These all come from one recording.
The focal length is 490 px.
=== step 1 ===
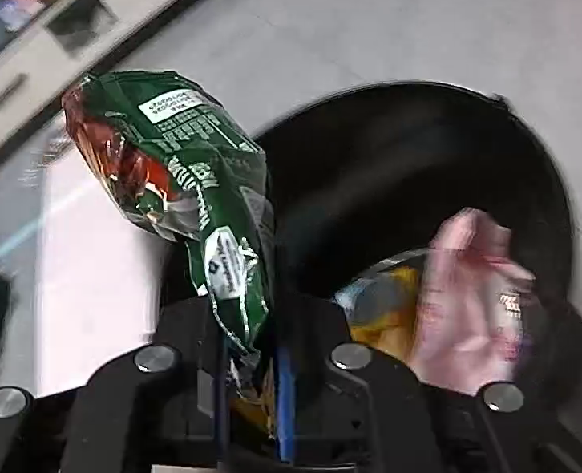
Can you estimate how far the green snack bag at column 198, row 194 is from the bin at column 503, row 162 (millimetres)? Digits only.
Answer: 198
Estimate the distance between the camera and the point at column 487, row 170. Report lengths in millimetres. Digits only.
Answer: 265
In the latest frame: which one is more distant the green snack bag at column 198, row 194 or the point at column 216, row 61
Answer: point at column 216, row 61
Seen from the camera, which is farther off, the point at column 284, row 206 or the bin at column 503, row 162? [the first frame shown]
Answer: point at column 284, row 206
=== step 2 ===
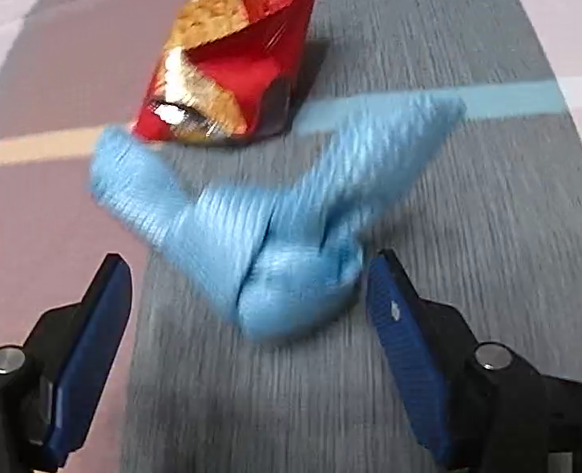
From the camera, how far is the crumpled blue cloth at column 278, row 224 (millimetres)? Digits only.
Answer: 128
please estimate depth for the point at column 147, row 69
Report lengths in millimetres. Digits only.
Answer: 213
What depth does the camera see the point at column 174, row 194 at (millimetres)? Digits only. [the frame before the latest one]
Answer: 113
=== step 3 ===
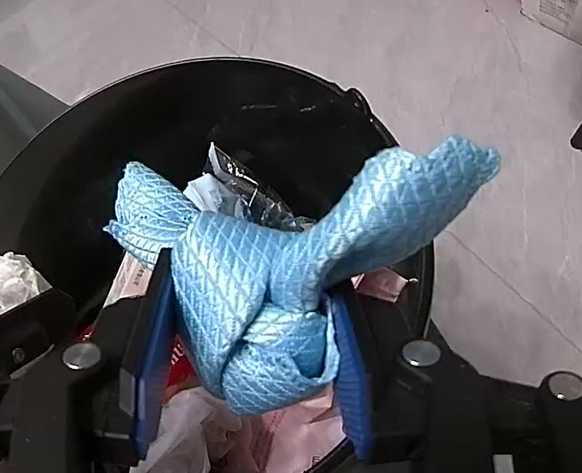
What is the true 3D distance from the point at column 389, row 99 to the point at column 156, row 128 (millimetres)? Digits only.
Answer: 579
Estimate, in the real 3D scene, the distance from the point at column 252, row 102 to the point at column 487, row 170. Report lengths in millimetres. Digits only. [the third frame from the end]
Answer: 999
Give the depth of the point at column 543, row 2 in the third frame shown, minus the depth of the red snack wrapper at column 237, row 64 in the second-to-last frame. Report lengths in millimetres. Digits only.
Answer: 559
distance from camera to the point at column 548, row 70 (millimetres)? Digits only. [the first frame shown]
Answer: 771
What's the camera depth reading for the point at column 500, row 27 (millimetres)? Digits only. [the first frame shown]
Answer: 895
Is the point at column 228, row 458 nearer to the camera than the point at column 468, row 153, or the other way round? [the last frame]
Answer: point at column 468, row 153
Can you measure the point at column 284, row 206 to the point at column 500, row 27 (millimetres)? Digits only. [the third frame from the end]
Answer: 817
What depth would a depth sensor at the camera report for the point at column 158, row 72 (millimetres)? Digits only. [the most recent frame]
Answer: 253
